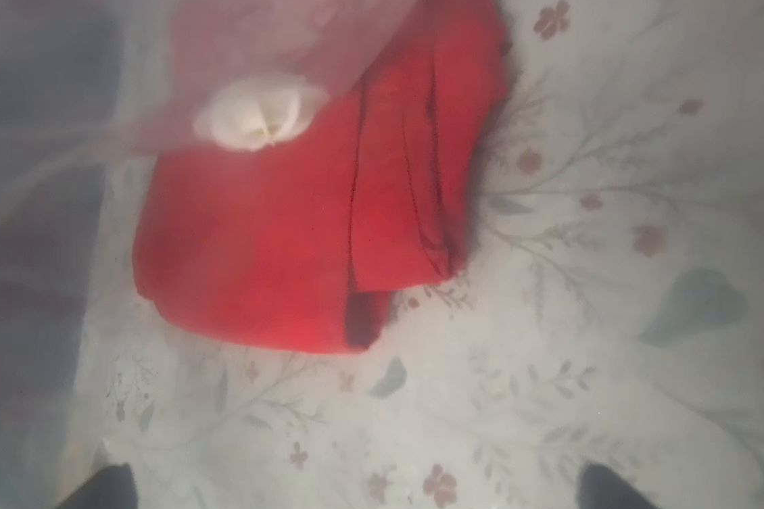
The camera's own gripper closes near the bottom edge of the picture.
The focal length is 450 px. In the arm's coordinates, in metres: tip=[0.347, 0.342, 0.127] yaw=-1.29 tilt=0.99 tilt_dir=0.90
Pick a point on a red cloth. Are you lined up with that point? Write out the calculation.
Red cloth: pixel (282, 236)
Where the gripper would land if it went straight down: (560, 442)
Offset right in the picture ~ -0.121 m
Offset up in the picture ~ 0.091 m
Picture right, in the arm's axes = (cos(yaw), sin(yaw)) = (cos(-1.29), sin(-1.29)) = (0.277, -0.961)
Picture up, in the arm's axes = (-sin(yaw), cos(yaw)) = (0.961, 0.277)
Move = offset right * picture right + offset up * picture up = -0.121 * (0.277, -0.961) + 0.091 * (0.961, 0.277) = (0.054, 0.141) m
Goal = tip + move = (0.347, 0.342) + (0.054, 0.141) = (0.401, 0.483) m
Distance to move = sqrt(0.054**2 + 0.141**2) = 0.151 m
Lined up (within 0.02 m)? 0.151 >= 0.02, so no
